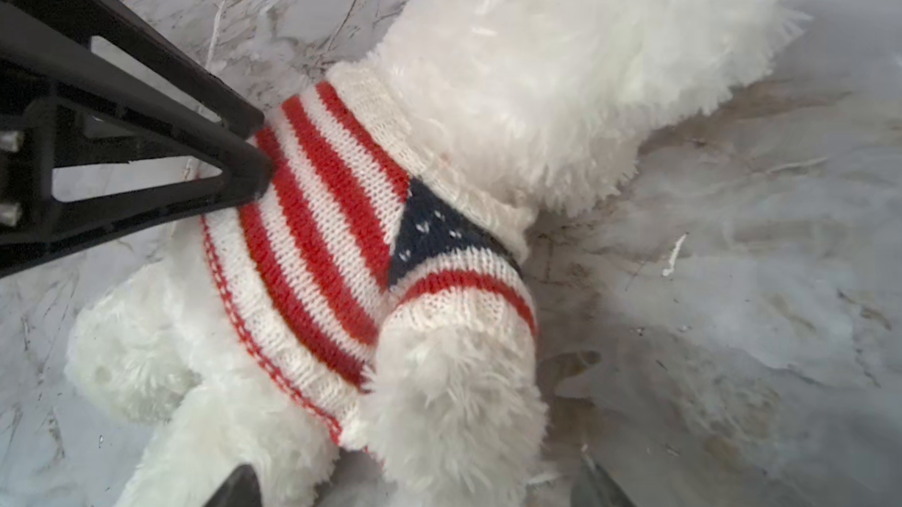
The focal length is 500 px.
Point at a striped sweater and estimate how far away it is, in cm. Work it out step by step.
Location: (371, 243)
Endpoints: (268, 373), (458, 176)
Span in pixels = √((458 - 268)² + (373 - 176)²) = 274 px
Actual span ≈ 8.2 cm
Depth = focal length · actual span / span in pixels = 500 · 8.2 / 274 = 15.0 cm
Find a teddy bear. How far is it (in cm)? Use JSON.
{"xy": [327, 320], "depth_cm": 14.9}
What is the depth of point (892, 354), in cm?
15.4
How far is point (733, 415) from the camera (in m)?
0.162
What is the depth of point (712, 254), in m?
0.188
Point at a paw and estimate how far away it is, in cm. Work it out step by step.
Location: (454, 409)
Endpoints: (363, 405), (540, 443)
Span in pixels = √((540 - 363)² + (443 - 405)²) = 181 px
Actual span ≈ 4.9 cm
Depth = focal length · actual span / span in pixels = 500 · 4.9 / 181 = 13.5 cm
